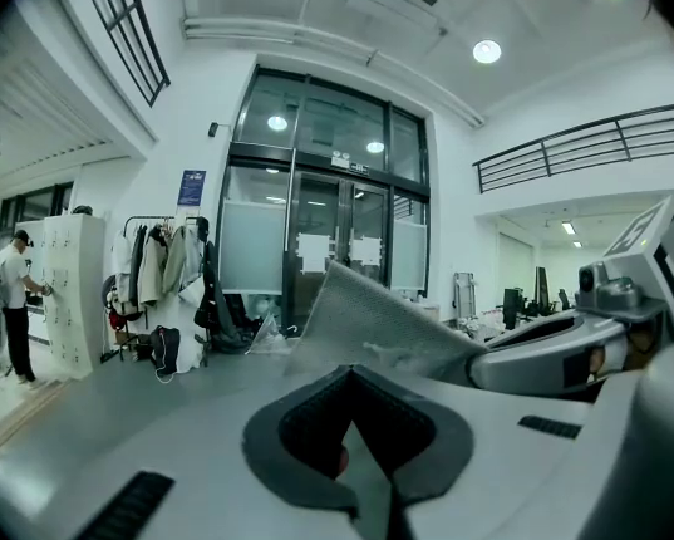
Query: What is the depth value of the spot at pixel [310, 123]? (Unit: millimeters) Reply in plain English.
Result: The spot at pixel [310, 123] has a depth from the camera of 2653 mm.
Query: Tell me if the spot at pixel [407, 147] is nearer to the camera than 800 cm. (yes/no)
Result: Yes
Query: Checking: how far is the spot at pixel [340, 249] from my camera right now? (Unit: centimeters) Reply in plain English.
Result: From the lens, the spot at pixel [340, 249] is about 286.8 cm away.
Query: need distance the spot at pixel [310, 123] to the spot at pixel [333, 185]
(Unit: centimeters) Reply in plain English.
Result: The spot at pixel [310, 123] and the spot at pixel [333, 185] are 115.9 cm apart.
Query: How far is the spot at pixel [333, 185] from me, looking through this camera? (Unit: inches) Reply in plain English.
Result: The camera sees the spot at pixel [333, 185] at a depth of 109.6 in.
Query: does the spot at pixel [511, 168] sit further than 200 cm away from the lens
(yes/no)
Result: Yes
